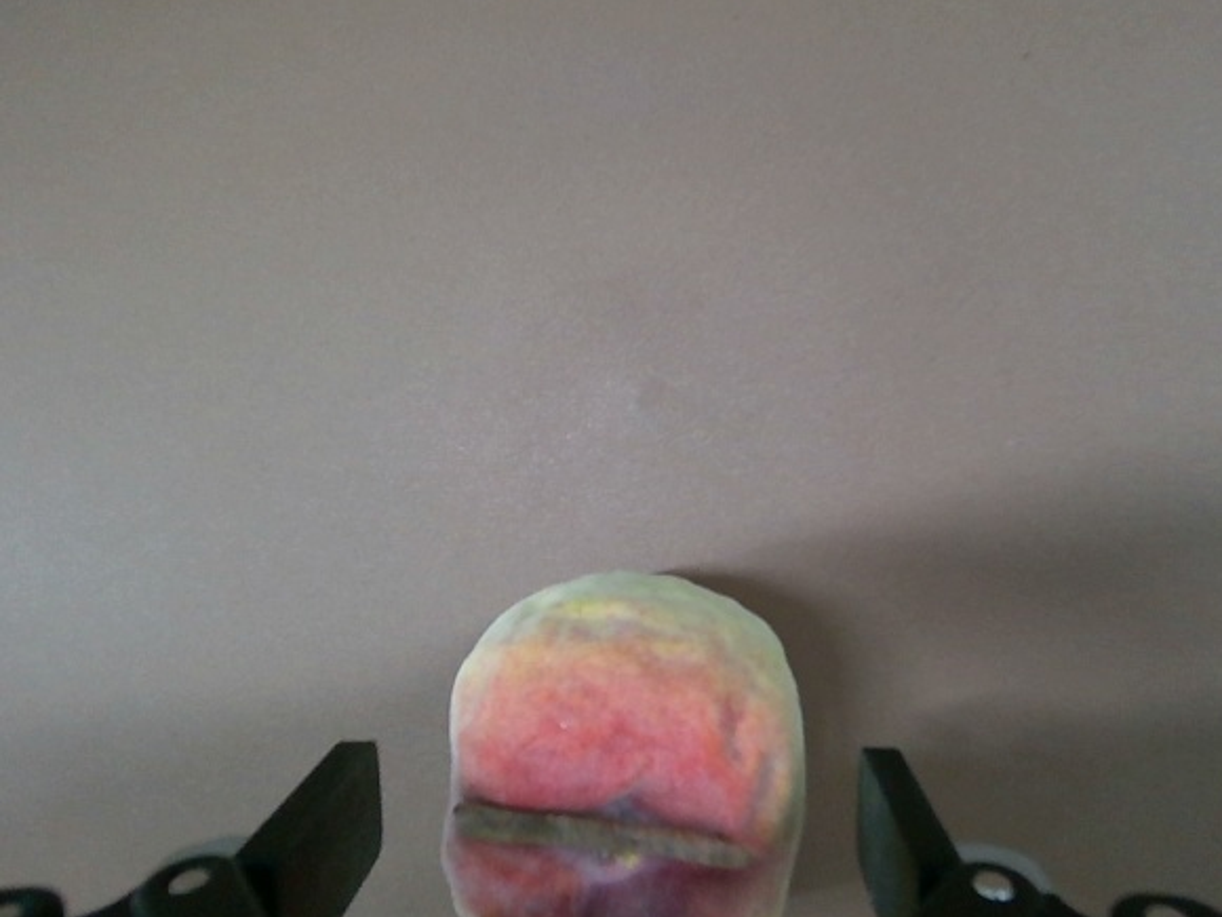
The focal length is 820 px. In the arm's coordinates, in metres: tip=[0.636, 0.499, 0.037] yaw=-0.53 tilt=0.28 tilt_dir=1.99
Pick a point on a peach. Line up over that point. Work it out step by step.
Peach: pixel (624, 814)
Spot straight below the gripper: (625, 766)
Gap right in the image ≈ 0.006 m
Gap up in the image ≈ -0.001 m
Image right, in the arm's axes = (cos(yaw), sin(yaw)) = (cos(-0.53), sin(-0.53)) = (0.863, -0.506)
Image up, in the arm's axes = (-sin(yaw), cos(yaw)) = (0.506, 0.863)
Move = gap right * image right + gap up * image up = 0.006 * (0.863, -0.506) + (-0.001) * (0.506, 0.863) = (0.005, -0.004) m
New position = tip + move = (0.636, 0.499) + (0.005, -0.004) = (0.641, 0.495) m
Distance to move = sqrt(0.005^2 + (-0.004)^2) = 0.006 m
Lined up before moving (within 0.02 m)? 0.006 < 0.02, so yes
